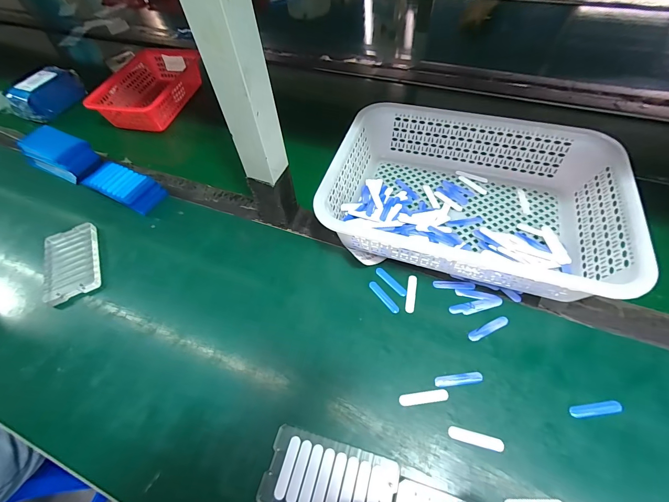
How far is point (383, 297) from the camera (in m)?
0.393
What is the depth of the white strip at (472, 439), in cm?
30.9
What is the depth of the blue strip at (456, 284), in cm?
39.7
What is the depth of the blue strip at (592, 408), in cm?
31.7
